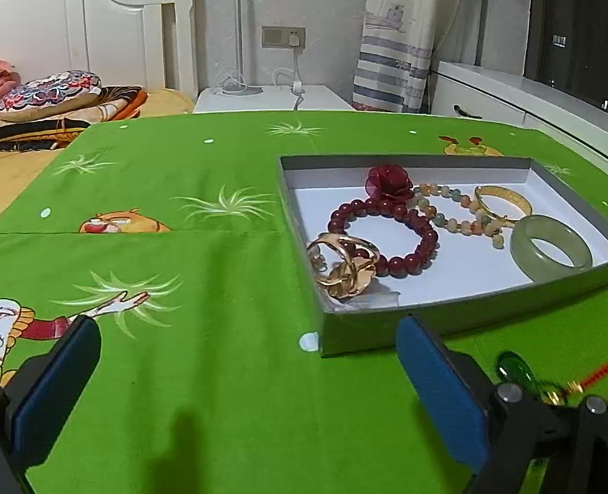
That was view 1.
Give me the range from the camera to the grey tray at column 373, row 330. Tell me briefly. Its depth is about 0.169 m.
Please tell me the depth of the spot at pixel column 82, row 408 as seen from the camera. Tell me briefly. It's about 0.133 m away.
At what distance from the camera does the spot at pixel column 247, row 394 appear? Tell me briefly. About 0.155 m from the camera.
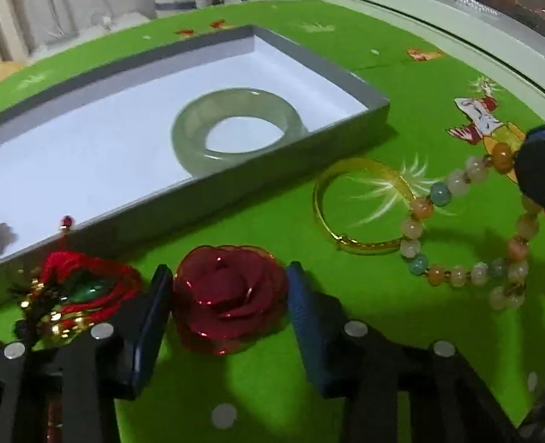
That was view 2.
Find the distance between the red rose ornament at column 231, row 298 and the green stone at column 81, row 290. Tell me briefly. They're about 0.072 m apart.
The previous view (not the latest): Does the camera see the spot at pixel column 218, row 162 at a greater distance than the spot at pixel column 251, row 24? no
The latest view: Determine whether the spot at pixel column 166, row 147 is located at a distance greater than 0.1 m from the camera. yes
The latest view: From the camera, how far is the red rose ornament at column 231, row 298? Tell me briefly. 0.104 m.
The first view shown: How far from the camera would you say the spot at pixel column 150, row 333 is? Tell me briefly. Depth: 0.175 m.
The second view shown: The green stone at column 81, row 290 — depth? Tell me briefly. Roughly 0.117 m.
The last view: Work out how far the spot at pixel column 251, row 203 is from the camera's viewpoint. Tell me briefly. 0.158 m from the camera.
